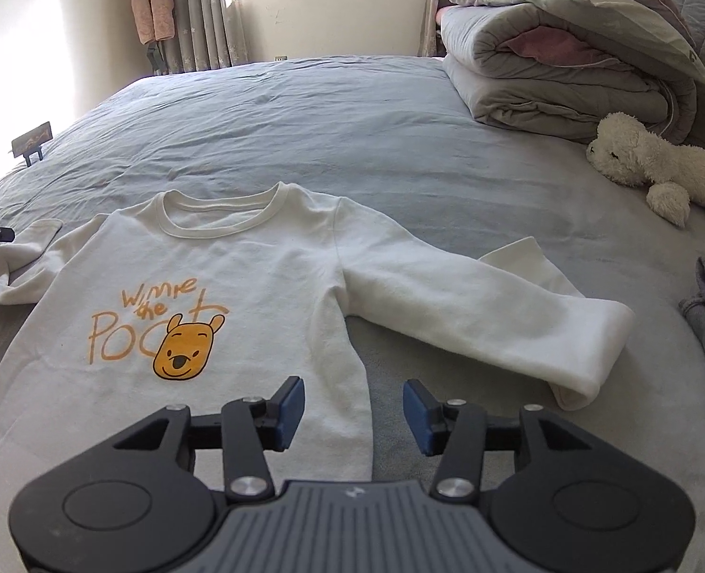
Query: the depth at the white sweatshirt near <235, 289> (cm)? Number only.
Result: 26.5
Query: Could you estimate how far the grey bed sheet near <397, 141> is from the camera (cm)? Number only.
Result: 47.7
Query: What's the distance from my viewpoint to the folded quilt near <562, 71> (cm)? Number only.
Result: 45.3
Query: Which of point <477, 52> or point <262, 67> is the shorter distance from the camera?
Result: point <477, 52>
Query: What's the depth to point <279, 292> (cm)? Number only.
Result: 25.9
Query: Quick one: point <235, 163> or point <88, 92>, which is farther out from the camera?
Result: point <88, 92>
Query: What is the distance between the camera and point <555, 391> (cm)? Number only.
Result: 19.0
